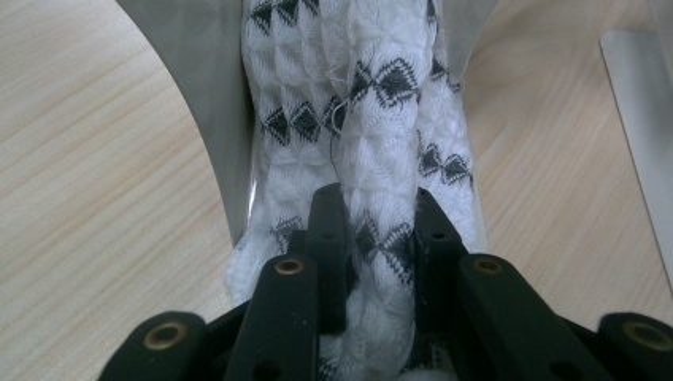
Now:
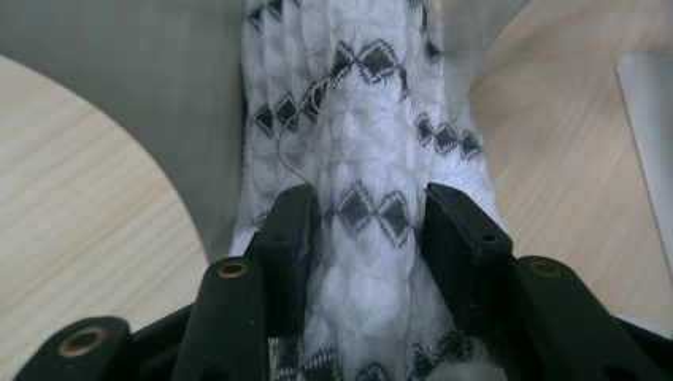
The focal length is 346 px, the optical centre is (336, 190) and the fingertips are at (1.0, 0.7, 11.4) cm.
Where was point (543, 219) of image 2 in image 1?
[537, 178]
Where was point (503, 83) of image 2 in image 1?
[498, 55]
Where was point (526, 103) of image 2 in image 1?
[519, 75]
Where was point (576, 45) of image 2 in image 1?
[564, 21]
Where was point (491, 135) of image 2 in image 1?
[486, 103]
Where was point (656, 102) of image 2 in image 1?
[637, 73]
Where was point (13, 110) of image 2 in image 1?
[15, 76]
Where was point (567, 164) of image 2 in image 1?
[557, 129]
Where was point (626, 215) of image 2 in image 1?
[611, 173]
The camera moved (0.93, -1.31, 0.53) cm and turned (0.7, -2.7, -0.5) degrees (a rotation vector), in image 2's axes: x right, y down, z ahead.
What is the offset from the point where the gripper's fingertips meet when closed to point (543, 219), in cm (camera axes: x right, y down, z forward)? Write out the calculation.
In image 1: (537, 178)
Lens distortion: small
With the camera's turn undone = (537, 178) rotated by (-0.7, 2.7, 0.5) degrees = (559, 184)
Shift in y = 184 - 219 = -35 px
Pixels from centre = 184 - 190 = -6 px
Depth = (focal length * move down - pixels from centre * move ahead) / shift = (346 * (-1.31) - (-6) * 0.53) / (-35) = (-453.26 - (-3.18)) / (-35) = -450.08 / (-35) = 12.9 cm
Right of the camera = (x - centre x) * depth / focal length = (543 - 336) * 12.9 / 346 = 7.7 cm
Down from the camera = (y - centre y) * depth / focal length = (219 - 190) * 12.9 / 346 = 1.1 cm
From the fingertips = (right, down, depth) - fingertips = (7.7, 1.1, 12.9) - (1.0, 0.7, 11.4) = (6.7, 0.4, 1.5) cm
Would the fingertips close on that exact spot? no
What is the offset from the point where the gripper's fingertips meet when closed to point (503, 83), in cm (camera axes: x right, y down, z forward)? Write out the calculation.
In image 1: (498, 55)
Lens distortion: small
With the camera's turn undone = (498, 55) rotated by (-0.7, 2.7, 0.5) degrees = (519, 58)
Shift in y = 58 - 83 = -25 px
Pixels from centre = 58 - 190 = -132 px
Depth = (focal length * move down - pixels from centre * move ahead) / shift = (346 * (-1.31) - (-132) * 0.53) / (-25) = (-453.26 - (-69.96)) / (-25) = -383.3 / (-25) = 15.3 cm
Right of the camera = (x - centre x) * depth / focal length = (503 - 336) * 15.3 / 346 = 7.4 cm
Down from the camera = (y - centre y) * depth / focal length = (83 - 190) * 15.3 / 346 = -4.7 cm
From the fingertips = (right, down, depth) - fingertips = (7.4, -4.7, 15.3) - (1.0, 0.7, 11.4) = (6.4, -5.4, 3.9) cm
Would the fingertips close on that exact spot? no
